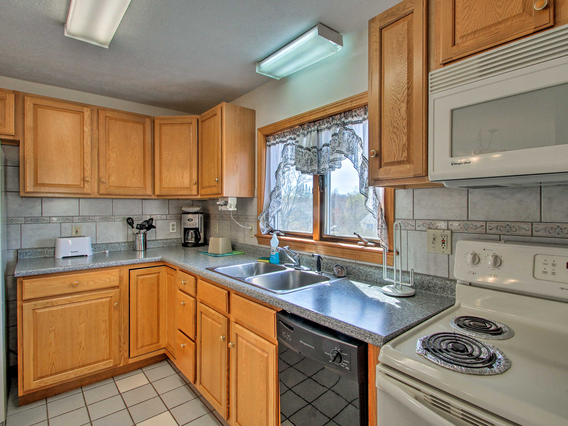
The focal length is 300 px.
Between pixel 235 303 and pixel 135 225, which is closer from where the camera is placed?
pixel 235 303

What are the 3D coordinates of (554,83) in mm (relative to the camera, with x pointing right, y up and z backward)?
(774, 369, -856)

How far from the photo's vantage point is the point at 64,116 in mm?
2454

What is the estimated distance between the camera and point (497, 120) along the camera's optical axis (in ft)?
3.15

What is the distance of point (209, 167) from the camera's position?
2740 millimetres

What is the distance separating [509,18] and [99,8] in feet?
5.93

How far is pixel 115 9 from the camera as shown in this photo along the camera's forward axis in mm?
1537

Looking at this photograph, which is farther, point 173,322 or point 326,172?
point 173,322

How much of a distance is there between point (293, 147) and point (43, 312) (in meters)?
2.12

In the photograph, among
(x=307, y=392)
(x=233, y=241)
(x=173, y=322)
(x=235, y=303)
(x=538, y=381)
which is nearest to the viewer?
(x=538, y=381)

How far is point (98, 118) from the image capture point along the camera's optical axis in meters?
2.60

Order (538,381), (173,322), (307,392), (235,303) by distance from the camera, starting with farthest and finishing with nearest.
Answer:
(173,322)
(235,303)
(307,392)
(538,381)

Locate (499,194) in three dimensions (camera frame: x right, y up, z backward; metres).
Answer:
(0.90, 0.08, -1.25)

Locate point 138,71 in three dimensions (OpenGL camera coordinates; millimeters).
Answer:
(-1111, 1086, -2308)

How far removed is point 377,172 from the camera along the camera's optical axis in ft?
4.49

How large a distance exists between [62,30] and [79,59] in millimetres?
376

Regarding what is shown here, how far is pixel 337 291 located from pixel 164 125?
2314 millimetres

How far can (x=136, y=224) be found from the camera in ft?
9.91

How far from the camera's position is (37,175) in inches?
92.3

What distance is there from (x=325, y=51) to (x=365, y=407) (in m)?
1.85

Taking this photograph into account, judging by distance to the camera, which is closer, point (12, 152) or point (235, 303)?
point (235, 303)

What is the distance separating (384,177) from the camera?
1.34m

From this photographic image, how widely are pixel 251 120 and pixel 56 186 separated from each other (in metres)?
1.69
